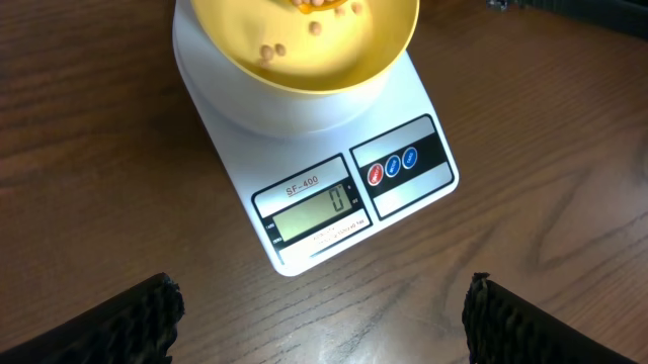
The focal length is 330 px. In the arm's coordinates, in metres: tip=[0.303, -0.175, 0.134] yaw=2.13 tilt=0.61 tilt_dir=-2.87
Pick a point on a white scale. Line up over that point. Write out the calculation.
White scale: pixel (338, 161)
Going straight down, the gripper lands at: (287, 256)
Offset right in the picture: about 0.032 m
Offset up in the picture: about 0.065 m
Picture right, in the arm's axes = (cos(yaw), sin(yaw)) = (cos(2.13), sin(2.13)) = (-0.531, 0.848)
Picture up, in the arm's axes = (-sin(yaw), cos(yaw)) = (-0.848, -0.531)
Move = offset right * picture right + offset up * picture up = 0.032 * (-0.531, 0.848) + 0.065 * (-0.848, -0.531) = (-0.072, -0.007) m
Goal = tip + move = (0.303, -0.175) + (-0.072, -0.007) = (0.231, -0.182) m
Length of the move = sqrt((-0.072)^2 + (-0.007)^2) = 0.072 m
Lined up before moving (within 0.02 m)? 0.072 >= 0.02, so no
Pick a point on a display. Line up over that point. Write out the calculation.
Display: pixel (329, 203)
Going straight down, the gripper lands at: (287, 256)
Offset right in the picture: about 0.027 m
Offset up in the picture: about 0.035 m
Picture right, in the arm's axes = (cos(yaw), sin(yaw)) = (cos(2.13), sin(2.13)) = (-0.531, 0.848)
Picture up, in the arm's axes = (-sin(yaw), cos(yaw)) = (-0.848, -0.531)
Move = offset right * picture right + offset up * picture up = 0.027 * (-0.531, 0.848) + 0.035 * (-0.848, -0.531) = (-0.044, 0.004) m
Goal = tip + move = (0.303, -0.175) + (-0.044, 0.004) = (0.259, -0.171) m
Length of the move = sqrt((-0.044)^2 + 0.004^2) = 0.044 m
Lined up before moving (within 0.02 m)? 0.044 >= 0.02, so no
